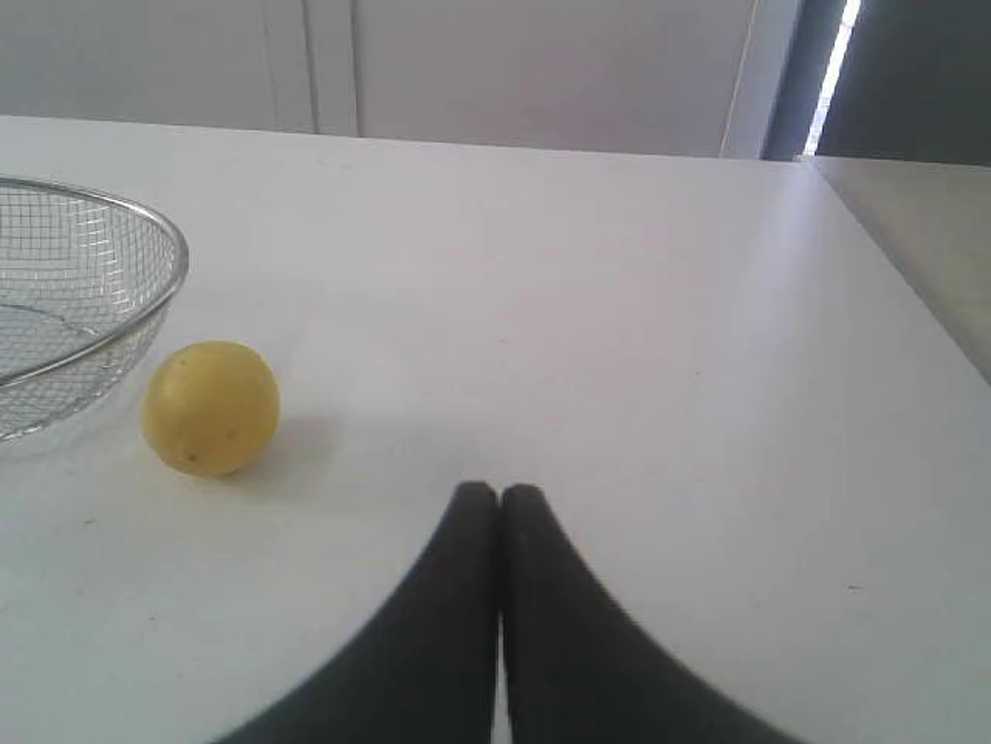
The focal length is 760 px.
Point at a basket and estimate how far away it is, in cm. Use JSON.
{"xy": [157, 303], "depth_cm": 38.0}
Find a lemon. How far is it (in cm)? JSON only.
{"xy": [211, 406], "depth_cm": 32.0}
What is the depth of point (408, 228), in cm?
58.5
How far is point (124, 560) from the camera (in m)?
0.32
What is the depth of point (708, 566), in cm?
32.9
